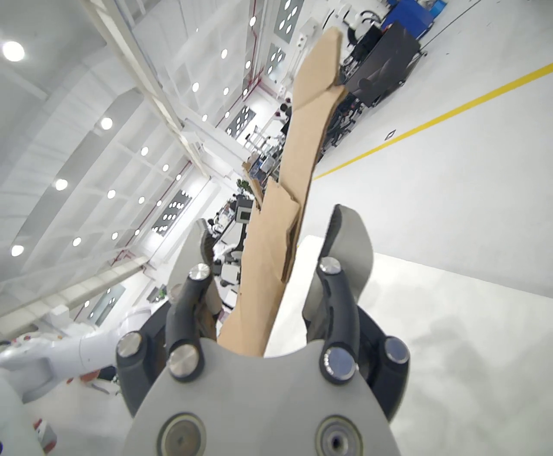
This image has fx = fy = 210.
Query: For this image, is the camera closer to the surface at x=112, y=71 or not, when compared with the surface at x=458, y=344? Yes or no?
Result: No
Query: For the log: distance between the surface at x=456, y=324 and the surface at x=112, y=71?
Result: Roughly 4.97 m
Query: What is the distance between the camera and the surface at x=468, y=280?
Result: Roughly 0.23 m
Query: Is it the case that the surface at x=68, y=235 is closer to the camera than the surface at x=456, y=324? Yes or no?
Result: No
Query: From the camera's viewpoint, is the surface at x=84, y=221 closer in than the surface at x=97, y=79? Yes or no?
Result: No
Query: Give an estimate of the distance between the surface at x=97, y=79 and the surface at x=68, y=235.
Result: Roughly 3.50 m
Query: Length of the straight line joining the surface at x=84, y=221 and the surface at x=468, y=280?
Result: Roughly 6.45 m
